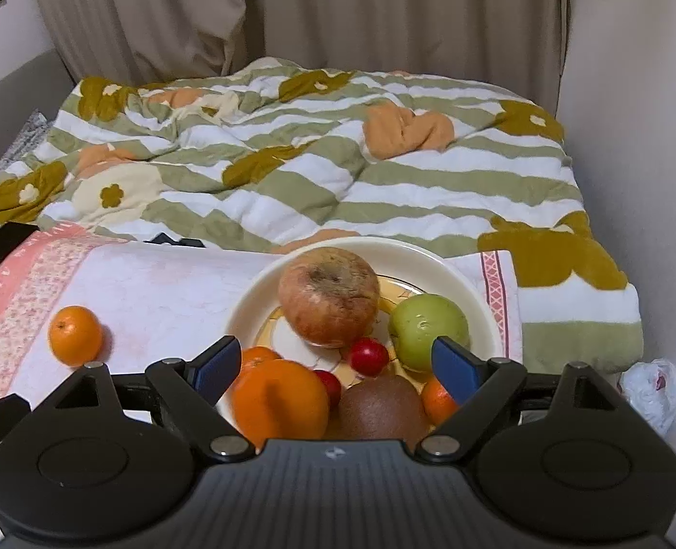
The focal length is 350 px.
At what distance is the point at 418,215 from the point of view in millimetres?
597

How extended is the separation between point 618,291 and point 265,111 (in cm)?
97.8

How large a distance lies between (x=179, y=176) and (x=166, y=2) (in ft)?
2.811

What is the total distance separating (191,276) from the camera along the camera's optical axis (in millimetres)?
337

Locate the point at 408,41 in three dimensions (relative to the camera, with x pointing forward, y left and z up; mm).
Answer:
(1071, -256, 829)

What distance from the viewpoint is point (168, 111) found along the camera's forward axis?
94.4 centimetres

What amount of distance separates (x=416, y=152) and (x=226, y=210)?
43.1 centimetres

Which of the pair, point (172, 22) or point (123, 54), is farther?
point (123, 54)

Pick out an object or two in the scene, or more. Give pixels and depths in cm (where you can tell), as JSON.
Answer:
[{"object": "green apple", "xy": [425, 325], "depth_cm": 22.5}, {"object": "big reddish apple", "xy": [328, 297], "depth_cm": 22.8}, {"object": "kiwi", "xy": [384, 410], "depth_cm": 19.9}, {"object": "white plastic bag", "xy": [652, 388]}, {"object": "cream bowl", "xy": [425, 254], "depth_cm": 28.5}]

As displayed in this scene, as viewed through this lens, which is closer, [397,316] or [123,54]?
[397,316]

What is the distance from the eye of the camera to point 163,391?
7.7 cm

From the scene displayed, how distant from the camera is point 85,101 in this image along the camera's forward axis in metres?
0.904

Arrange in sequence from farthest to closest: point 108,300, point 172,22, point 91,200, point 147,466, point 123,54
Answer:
point 123,54
point 172,22
point 91,200
point 108,300
point 147,466

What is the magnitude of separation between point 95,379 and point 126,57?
1685 mm

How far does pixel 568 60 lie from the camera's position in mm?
824

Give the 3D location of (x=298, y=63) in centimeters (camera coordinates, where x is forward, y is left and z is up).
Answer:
(122.0, 15.0, 81.8)

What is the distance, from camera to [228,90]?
1040mm

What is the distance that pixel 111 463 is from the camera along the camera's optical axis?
0.046 metres
